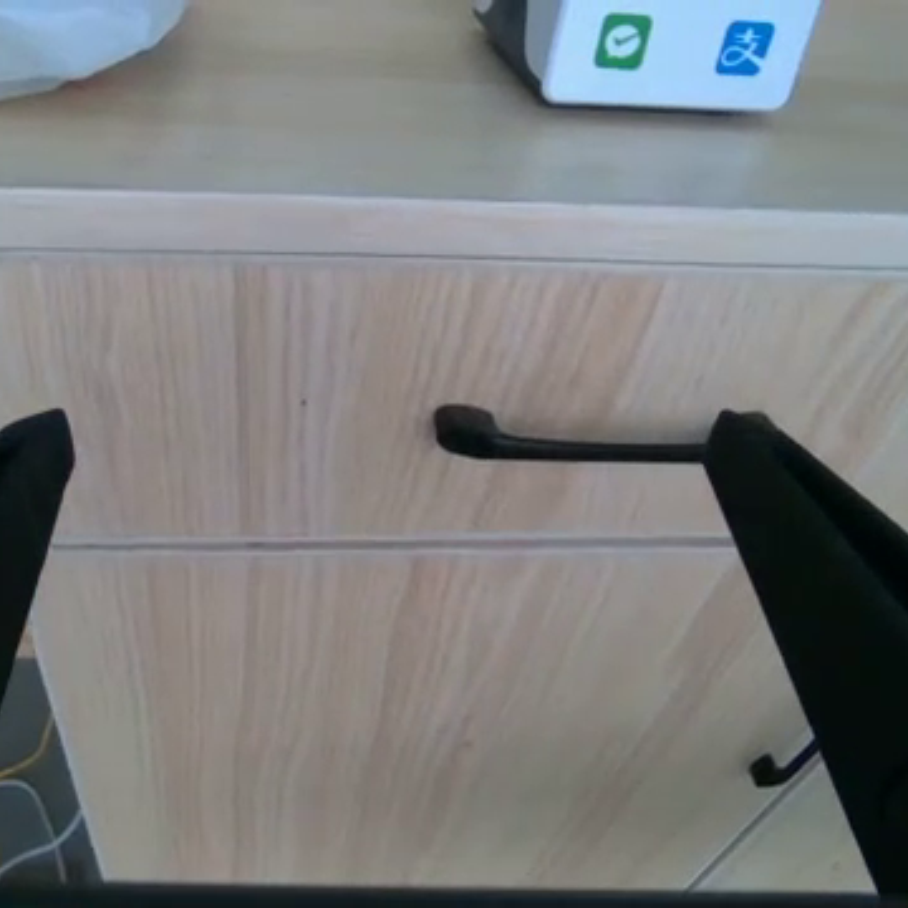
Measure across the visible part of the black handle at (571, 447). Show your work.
Physical size ≈ 8.7 cm
Opposite edges: (433, 425), (669, 464)
Apparent size = sqrt((669 - 433)^2 + (464 - 425)^2) = 239 px
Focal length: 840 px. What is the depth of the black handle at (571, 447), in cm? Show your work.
Depth = focal length * physical size / apparent size = 840 * 8.7 / 239 = 30.6 cm
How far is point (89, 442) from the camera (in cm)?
28.8
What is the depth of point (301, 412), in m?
0.284
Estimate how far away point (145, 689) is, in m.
0.396
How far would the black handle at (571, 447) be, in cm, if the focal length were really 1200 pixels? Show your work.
Depth = focal length * physical size / apparent size = 1200 * 8.7 / 239 = 43.7 cm
